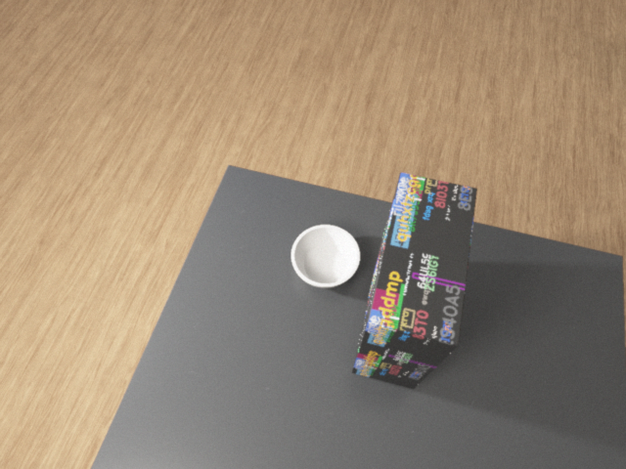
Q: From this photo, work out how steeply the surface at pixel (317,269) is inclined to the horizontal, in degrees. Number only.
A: 0
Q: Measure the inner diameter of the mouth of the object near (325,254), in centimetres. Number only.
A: 7.6
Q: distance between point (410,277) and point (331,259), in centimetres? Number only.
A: 22.0
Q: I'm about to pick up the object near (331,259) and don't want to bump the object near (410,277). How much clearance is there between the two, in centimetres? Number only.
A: 2.1
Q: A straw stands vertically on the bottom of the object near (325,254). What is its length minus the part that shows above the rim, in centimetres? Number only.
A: 2.8
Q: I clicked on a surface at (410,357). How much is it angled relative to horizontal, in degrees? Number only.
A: 90
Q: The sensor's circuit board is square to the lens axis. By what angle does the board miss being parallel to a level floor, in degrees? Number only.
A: 28
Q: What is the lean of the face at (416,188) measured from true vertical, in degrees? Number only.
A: 90
